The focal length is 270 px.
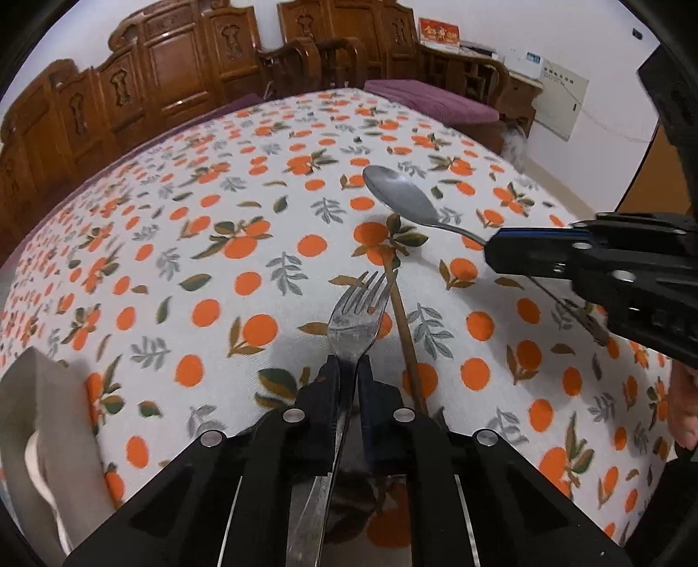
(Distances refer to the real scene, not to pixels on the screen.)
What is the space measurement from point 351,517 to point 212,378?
106 mm

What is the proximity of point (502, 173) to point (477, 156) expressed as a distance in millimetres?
42

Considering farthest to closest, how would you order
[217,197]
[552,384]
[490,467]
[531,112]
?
[531,112] > [217,197] > [552,384] > [490,467]

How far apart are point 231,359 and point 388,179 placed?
0.444 ft

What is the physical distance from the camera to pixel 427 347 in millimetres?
146

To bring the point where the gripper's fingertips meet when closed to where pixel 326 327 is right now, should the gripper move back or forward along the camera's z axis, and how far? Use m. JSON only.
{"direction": "forward", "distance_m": 0.023}

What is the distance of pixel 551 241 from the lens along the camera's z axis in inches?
3.35

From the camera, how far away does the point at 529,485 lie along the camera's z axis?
4.4 cm

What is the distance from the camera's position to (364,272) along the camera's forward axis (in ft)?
0.575

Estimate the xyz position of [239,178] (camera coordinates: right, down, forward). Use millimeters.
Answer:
(-114, -124, 246)

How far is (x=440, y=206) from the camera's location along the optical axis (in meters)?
0.217

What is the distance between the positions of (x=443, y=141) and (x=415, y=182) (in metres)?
0.131

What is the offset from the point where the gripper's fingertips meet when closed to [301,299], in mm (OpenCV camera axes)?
(-29, -33, 33)

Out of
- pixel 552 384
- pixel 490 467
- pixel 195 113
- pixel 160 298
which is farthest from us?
pixel 195 113

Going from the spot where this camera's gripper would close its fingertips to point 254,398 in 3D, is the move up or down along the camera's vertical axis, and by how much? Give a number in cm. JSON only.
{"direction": "down", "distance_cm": 1.9}

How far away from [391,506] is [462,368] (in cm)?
8.5

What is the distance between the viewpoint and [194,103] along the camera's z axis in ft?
2.325

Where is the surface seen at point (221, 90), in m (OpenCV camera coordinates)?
(-0.499, -0.809, 0.731)

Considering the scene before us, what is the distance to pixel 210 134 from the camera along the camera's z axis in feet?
1.106

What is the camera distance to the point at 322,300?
164 mm

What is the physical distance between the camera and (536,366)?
0.447 ft

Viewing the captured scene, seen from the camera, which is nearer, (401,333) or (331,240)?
(401,333)

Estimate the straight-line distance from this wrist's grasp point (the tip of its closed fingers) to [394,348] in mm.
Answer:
31

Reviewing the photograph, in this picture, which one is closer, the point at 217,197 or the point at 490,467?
the point at 490,467

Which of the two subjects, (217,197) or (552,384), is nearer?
(552,384)

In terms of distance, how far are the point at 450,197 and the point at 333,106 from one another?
307 mm

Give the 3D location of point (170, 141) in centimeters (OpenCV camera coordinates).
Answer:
(-32.8, -28.8, 35.2)
